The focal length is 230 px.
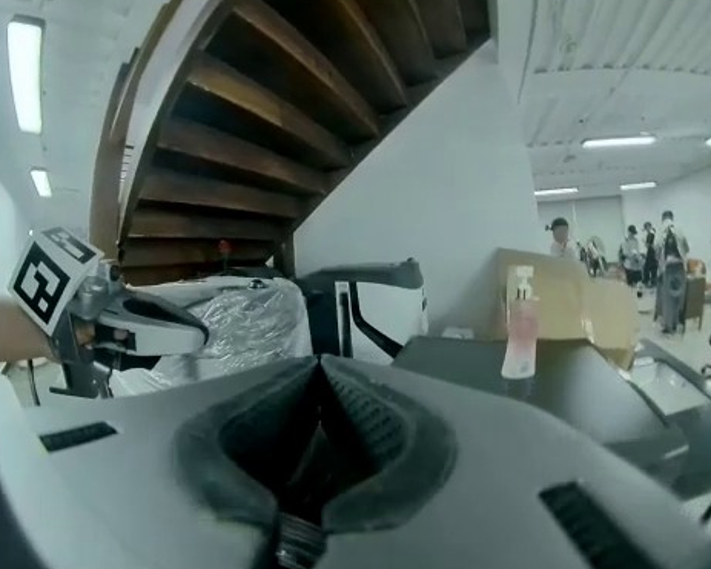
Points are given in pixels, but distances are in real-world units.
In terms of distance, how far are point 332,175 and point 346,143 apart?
252 millimetres

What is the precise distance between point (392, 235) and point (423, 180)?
409mm

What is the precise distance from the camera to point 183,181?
85.6cm

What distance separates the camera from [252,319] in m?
0.51

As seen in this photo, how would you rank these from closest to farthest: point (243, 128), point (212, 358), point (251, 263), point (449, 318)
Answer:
point (212, 358), point (243, 128), point (449, 318), point (251, 263)

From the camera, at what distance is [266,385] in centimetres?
7.6

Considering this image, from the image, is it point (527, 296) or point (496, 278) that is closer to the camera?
point (527, 296)

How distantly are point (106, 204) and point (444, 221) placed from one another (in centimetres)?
188.7

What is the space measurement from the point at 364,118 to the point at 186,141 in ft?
3.11

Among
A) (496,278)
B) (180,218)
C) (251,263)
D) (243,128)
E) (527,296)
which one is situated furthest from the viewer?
(251,263)

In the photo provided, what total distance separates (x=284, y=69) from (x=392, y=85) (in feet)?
2.13

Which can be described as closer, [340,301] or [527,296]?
[527,296]

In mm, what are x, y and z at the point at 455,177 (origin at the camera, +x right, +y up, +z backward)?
(631, 634, -1292)

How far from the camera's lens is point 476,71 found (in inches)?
41.68

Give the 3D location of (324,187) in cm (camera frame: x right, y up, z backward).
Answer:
(-21.2, 69.6, -155.7)

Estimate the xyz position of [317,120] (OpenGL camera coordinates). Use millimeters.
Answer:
(-191, 907, -1069)

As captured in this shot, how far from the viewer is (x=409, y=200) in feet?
4.67

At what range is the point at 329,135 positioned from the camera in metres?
1.19

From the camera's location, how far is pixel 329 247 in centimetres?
173.1

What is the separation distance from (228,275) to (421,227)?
4.112 feet

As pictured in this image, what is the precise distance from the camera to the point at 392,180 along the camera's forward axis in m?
1.43

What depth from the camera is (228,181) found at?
1.09 m

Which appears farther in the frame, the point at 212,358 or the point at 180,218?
the point at 180,218
